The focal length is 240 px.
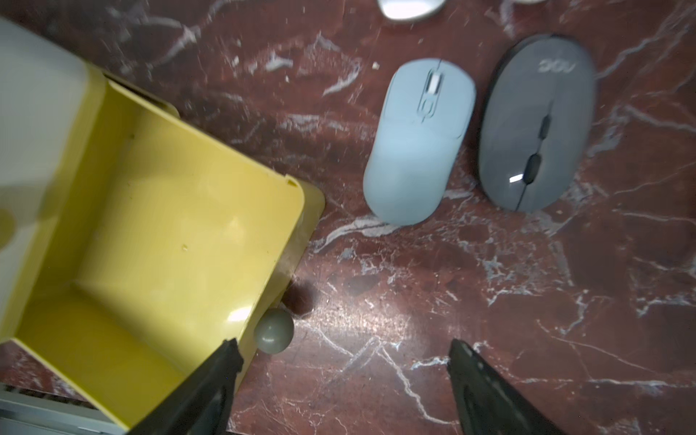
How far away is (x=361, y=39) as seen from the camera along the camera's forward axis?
0.20 meters

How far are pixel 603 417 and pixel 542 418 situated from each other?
7.44 inches

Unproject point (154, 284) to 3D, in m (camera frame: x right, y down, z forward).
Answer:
(-0.175, 0.061, 0.229)

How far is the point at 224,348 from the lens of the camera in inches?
3.39

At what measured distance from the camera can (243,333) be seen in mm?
154

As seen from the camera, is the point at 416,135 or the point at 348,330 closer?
the point at 416,135

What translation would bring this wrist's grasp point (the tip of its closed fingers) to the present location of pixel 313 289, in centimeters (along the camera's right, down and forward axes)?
(-2.4, 0.8, 11.0)

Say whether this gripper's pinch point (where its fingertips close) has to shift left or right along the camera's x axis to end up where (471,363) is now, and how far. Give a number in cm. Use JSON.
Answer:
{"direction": "right", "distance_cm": 4.2}

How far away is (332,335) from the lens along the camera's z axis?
202 millimetres

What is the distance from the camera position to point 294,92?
0.21m

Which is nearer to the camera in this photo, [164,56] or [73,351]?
[73,351]

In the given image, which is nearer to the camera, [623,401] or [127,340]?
[623,401]

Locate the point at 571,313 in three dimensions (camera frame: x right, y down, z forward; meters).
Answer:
(0.162, 0.065, 0.172)

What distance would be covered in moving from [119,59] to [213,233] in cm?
19.0

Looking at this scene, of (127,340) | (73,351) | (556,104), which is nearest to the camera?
(556,104)

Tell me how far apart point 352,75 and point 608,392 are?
28.2cm

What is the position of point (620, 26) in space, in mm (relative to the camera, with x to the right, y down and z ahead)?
(192, -120, 168)

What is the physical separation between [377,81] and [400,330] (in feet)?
0.61

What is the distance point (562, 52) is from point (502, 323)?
16.9 centimetres

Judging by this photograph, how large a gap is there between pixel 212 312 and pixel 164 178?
12.3 centimetres

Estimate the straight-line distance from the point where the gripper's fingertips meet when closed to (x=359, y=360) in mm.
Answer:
120

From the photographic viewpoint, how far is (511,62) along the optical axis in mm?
155

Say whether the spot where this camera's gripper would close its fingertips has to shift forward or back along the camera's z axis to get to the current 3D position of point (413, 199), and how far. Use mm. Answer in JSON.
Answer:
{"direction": "forward", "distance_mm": 72}

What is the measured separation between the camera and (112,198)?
0.758 feet

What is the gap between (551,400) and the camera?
0.571 ft

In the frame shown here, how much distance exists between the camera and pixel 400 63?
0.633ft

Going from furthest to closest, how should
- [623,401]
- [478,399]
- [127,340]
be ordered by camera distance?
[127,340]
[623,401]
[478,399]
